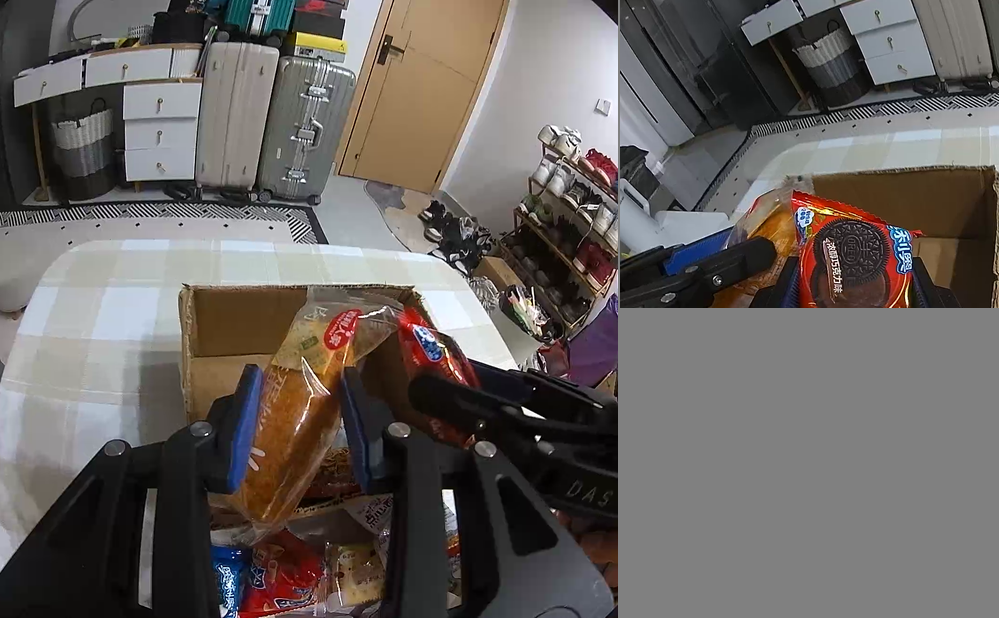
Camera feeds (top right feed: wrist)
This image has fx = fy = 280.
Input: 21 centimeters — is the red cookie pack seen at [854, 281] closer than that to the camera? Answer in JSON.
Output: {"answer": true}
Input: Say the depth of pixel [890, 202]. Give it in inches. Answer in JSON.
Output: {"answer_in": 9.1}
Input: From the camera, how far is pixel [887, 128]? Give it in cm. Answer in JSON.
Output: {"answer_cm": 124.1}
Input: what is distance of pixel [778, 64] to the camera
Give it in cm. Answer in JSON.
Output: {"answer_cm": 186.1}
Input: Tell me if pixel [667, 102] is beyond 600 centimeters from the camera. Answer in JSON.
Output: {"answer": false}
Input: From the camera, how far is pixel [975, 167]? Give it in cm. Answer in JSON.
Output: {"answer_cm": 16.8}
